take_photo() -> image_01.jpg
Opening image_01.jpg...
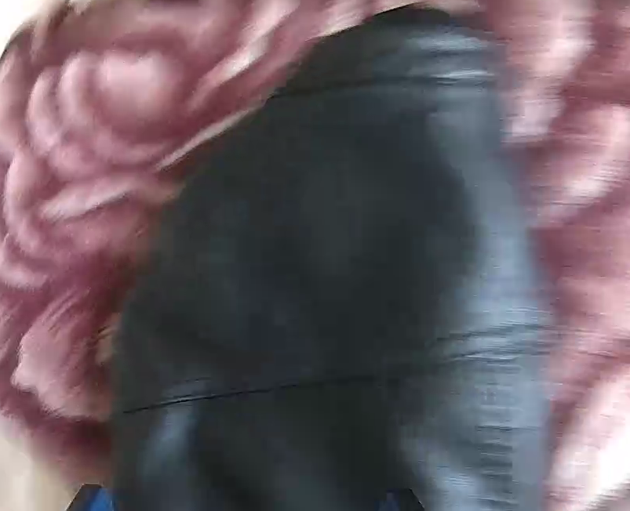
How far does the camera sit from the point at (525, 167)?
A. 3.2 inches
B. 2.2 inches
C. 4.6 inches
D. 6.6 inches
D.
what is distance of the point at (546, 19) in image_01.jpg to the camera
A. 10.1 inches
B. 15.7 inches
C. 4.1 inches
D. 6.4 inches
D.
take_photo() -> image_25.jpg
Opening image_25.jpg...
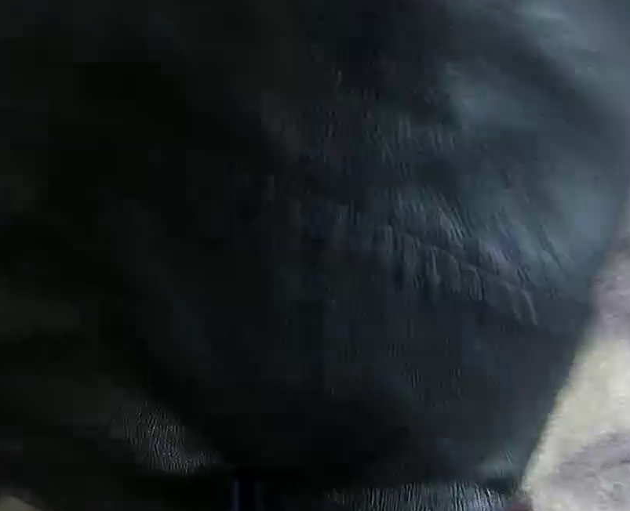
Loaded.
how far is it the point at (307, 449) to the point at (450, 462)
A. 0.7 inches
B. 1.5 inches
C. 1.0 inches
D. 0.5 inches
B.
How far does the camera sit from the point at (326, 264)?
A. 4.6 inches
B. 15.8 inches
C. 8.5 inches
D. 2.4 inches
A.
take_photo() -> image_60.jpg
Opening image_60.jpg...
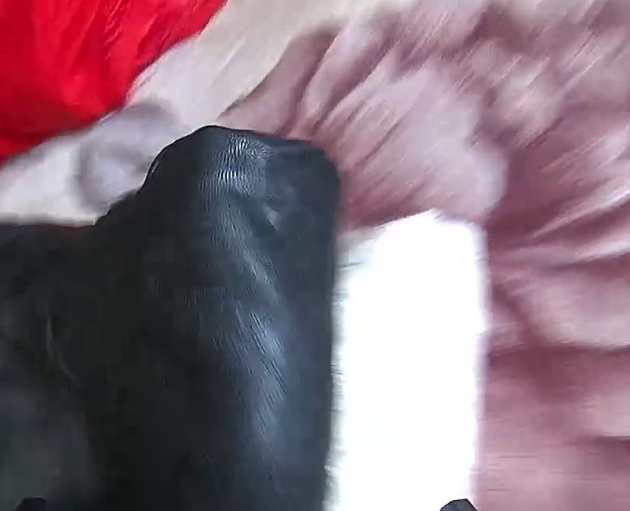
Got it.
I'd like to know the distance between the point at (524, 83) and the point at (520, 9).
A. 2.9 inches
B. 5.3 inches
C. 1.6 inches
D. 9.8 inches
A.
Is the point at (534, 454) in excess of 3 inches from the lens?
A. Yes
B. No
A.
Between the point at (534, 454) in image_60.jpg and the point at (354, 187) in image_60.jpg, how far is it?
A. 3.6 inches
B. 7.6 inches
B.
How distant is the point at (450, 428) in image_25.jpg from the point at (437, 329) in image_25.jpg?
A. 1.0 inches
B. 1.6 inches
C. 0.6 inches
A.
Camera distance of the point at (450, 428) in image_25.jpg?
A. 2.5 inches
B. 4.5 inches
B.
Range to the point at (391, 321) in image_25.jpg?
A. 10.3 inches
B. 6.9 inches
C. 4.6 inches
C.
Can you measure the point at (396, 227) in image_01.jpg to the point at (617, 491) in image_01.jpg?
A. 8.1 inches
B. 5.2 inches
B.
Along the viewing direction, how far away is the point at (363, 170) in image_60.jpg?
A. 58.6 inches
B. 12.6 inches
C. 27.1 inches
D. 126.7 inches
B.
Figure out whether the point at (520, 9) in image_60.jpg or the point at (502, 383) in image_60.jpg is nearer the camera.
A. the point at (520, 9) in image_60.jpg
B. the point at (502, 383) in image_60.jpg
B.
